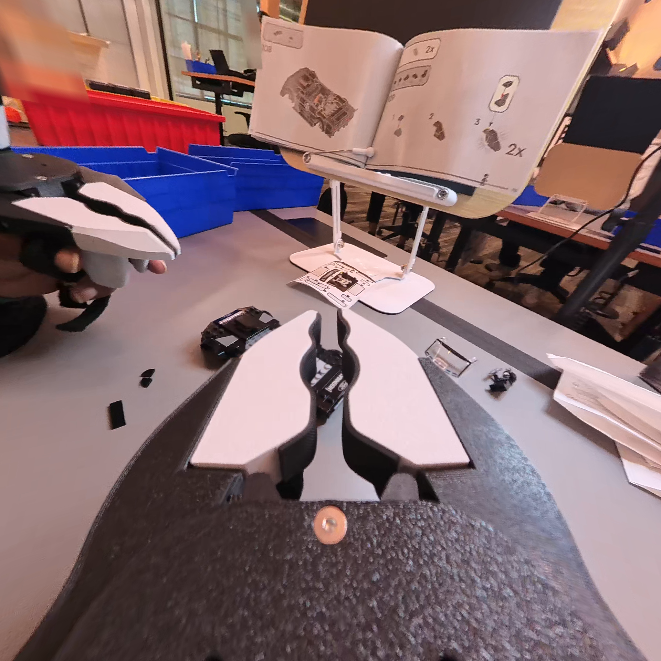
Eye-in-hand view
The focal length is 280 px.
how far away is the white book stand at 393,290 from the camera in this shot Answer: 45.1 centimetres
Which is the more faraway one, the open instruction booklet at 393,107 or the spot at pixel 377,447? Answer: the open instruction booklet at 393,107
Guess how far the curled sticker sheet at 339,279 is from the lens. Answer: 42.8 centimetres
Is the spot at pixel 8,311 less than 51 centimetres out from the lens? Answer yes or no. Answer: yes
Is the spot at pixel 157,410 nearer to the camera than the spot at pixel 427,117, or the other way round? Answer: the spot at pixel 157,410
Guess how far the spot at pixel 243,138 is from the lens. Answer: 289.6 centimetres
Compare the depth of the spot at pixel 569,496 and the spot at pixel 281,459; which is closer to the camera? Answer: the spot at pixel 281,459
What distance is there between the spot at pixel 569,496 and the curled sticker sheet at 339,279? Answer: 34.4 centimetres
